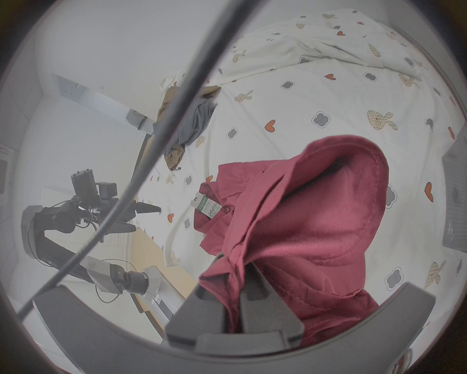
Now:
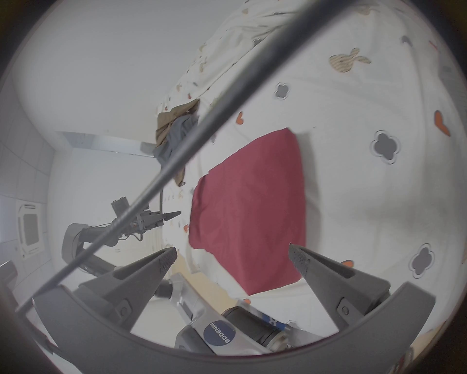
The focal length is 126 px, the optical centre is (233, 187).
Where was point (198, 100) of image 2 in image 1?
[218, 88]
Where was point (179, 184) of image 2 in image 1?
[171, 168]
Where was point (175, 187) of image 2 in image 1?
[163, 169]
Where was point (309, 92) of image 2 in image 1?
[345, 132]
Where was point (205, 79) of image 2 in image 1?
[235, 71]
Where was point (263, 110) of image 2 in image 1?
[298, 129]
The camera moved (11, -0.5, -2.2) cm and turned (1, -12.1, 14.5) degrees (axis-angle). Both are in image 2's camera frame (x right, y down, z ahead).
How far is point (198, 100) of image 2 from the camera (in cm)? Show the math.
Match in image 1: (218, 88)
Lens distortion: too large to triangulate
Depth ≈ 60.4 cm
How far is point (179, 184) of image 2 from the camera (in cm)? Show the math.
Match in image 1: (171, 168)
Lens distortion: small
Corrected for the turn = (171, 168) rotated by (-1, 12.1, -14.5) degrees = (199, 183)
Shift in x = 199 − 179 = 20 px
Pixels from centre = 199 − 233 = -34 px
Depth = (focal length × move right − pixels from centre × move ahead) ÷ shift = (126 × 11 − (-34) × (-2.2)) ÷ 20 = (1386 − 74.8) ÷ 20 = 1311.2 ÷ 20 = 65.6 cm
